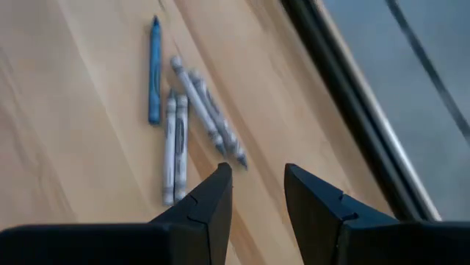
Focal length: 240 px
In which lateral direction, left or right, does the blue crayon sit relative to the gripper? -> left
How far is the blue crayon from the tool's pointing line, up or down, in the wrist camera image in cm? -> up 3.5 cm
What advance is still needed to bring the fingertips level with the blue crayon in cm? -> 10.2 cm
